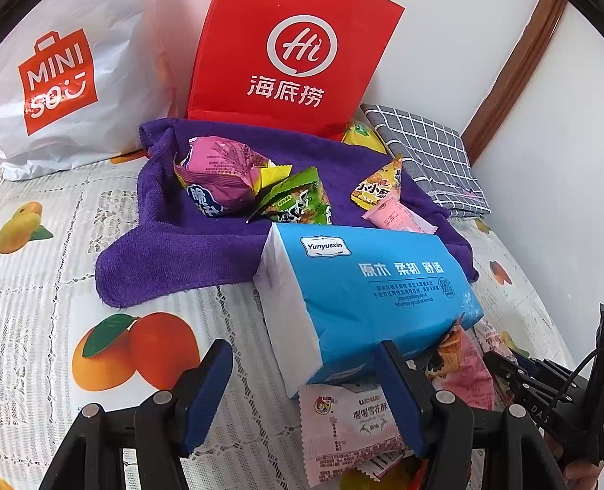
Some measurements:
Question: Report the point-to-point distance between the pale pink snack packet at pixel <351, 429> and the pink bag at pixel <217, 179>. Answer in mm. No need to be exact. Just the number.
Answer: 172

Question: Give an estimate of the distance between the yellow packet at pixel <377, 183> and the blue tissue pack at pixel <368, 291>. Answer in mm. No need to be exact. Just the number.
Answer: 210

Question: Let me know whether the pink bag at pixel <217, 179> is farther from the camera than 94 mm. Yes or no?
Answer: Yes.

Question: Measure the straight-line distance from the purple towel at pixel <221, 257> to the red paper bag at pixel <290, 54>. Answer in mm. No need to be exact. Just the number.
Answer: 254

